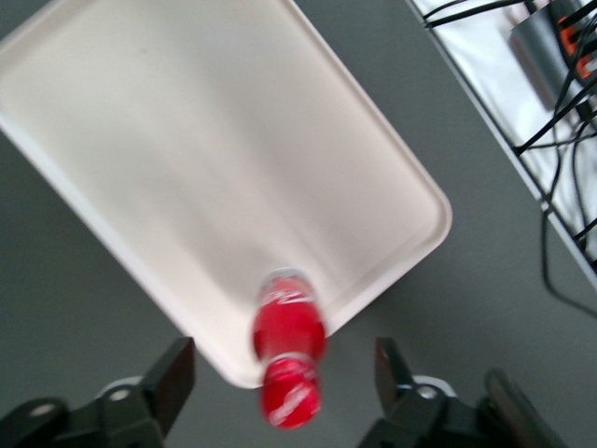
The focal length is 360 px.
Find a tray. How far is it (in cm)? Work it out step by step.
Position in the image: (203, 131)
Edge pixels: (102, 242), (330, 51)
Size in pixels = √((330 - 102)² + (242 - 51)²) = 297 px
Actual size ≈ 26.8 cm
Distance from the camera = focal length · actual size / size in pixels = 360 · 26.8 / 297 = 32.5 cm
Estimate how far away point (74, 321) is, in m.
0.324
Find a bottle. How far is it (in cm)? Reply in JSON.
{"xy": [289, 330], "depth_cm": 22.6}
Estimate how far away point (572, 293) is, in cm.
36.0
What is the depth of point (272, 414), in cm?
18.3
